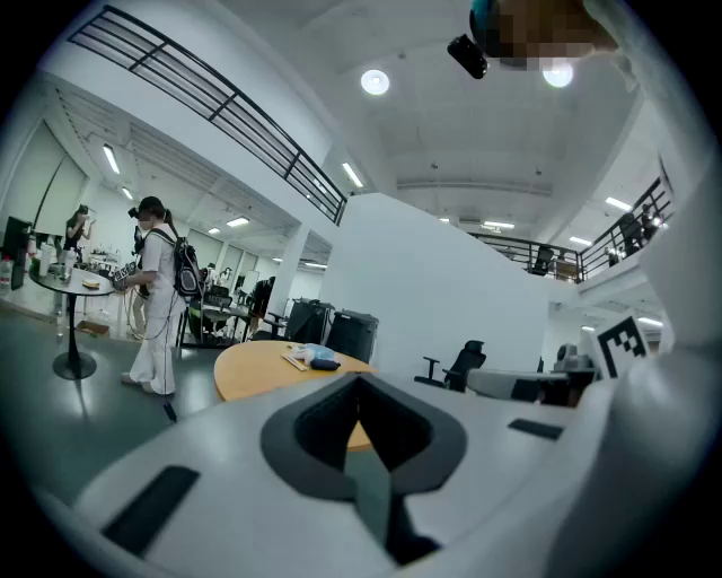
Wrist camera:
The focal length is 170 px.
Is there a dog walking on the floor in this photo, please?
No, there is no dog in view.

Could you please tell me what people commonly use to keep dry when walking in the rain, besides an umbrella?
A raincoat.

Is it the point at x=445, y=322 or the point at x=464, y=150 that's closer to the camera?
The point at x=445, y=322

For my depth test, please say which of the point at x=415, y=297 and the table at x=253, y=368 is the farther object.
The point at x=415, y=297

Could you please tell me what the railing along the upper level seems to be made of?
It seems to be made of dark-painted metal.

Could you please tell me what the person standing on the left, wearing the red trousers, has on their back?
A backpack, but the trousers are white.

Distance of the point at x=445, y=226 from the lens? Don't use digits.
Two hundred fifty-three centimetres

